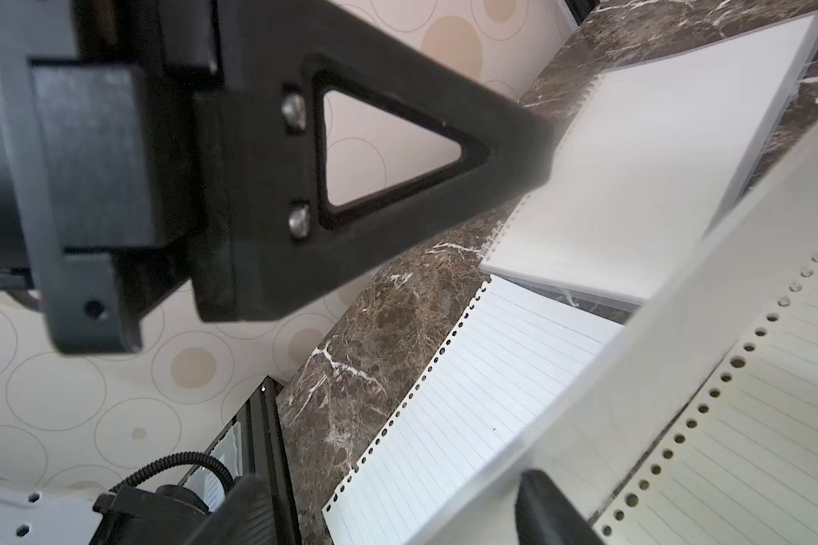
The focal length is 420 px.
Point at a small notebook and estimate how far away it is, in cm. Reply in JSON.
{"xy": [521, 342], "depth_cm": 32.5}
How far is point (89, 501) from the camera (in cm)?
27.4
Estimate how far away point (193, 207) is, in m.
0.08
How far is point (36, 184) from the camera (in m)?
0.06
